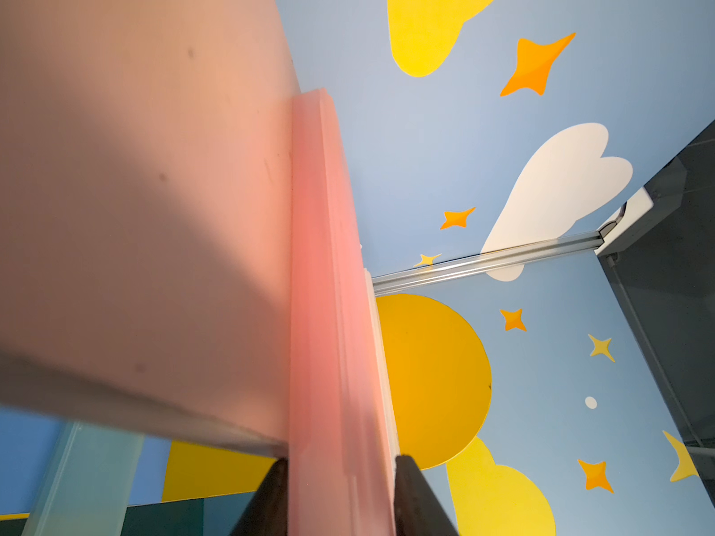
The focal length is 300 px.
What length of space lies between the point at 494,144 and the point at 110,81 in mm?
457

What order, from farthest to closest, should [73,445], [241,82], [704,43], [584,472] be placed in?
1. [584,472]
2. [704,43]
3. [73,445]
4. [241,82]

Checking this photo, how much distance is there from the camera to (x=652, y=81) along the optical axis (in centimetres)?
37.9

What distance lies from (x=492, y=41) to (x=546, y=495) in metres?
0.696

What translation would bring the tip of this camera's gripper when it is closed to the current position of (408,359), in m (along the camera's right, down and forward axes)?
(0.065, 0.049, 0.272)

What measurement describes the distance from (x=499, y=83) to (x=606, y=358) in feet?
1.915

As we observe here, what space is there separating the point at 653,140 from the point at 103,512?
0.782 m

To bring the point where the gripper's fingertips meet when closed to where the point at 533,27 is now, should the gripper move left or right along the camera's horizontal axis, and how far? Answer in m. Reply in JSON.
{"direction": "right", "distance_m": 0.167}

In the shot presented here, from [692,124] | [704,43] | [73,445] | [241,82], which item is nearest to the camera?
[241,82]

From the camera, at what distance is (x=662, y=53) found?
1.149 ft

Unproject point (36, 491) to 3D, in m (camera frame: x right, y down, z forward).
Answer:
(-0.253, 0.164, 0.213)

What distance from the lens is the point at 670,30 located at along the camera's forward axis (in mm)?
331

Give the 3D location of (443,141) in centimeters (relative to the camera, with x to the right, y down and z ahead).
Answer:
(11.0, -15.0, 40.6)

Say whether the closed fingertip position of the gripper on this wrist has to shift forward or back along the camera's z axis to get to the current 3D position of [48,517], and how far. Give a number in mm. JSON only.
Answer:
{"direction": "forward", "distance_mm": 112}

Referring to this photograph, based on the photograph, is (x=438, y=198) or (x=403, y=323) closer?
(x=403, y=323)

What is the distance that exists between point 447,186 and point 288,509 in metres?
0.479

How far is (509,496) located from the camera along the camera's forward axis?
0.563 m

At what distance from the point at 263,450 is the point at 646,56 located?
500 millimetres

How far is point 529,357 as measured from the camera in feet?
2.140

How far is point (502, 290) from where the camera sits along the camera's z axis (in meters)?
0.712

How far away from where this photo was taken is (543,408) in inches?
24.11

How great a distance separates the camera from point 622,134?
0.445 metres

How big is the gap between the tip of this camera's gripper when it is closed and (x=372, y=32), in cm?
32.0

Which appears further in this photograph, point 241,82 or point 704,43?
point 704,43

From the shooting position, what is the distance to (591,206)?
602 millimetres

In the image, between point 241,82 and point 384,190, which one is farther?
point 384,190

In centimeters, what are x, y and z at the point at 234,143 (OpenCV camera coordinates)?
(-2.9, -2.7, 7.3)
